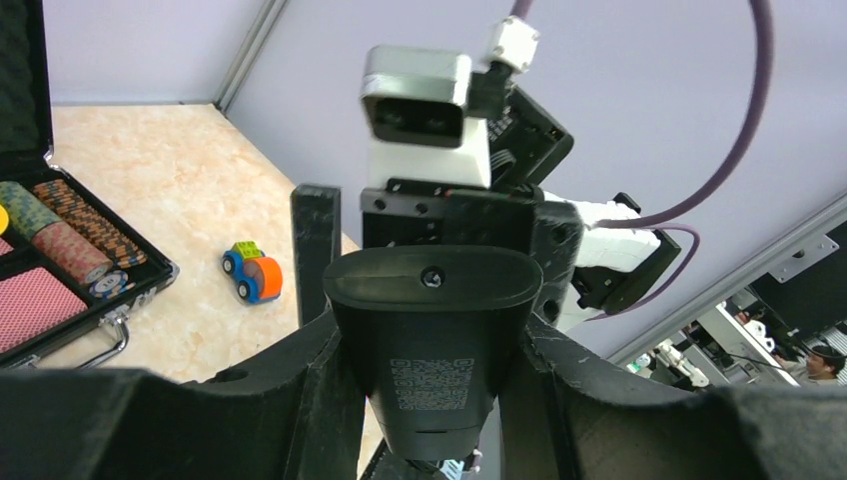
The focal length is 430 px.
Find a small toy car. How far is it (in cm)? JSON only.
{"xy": [254, 270], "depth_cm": 63.2}
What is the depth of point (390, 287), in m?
0.09
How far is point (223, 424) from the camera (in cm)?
4.9
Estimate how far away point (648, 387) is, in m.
0.08
